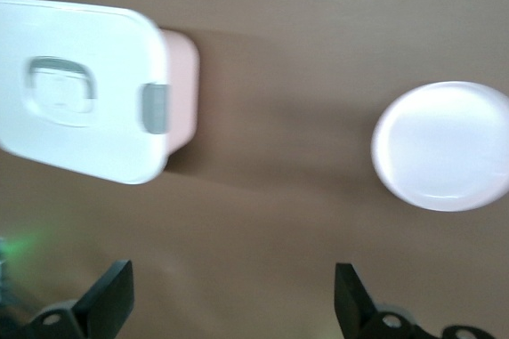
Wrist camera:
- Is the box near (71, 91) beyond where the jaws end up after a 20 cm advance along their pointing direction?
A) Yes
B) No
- A
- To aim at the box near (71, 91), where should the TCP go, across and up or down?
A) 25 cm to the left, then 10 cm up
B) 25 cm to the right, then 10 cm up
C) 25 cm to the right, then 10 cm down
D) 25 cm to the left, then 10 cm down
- A
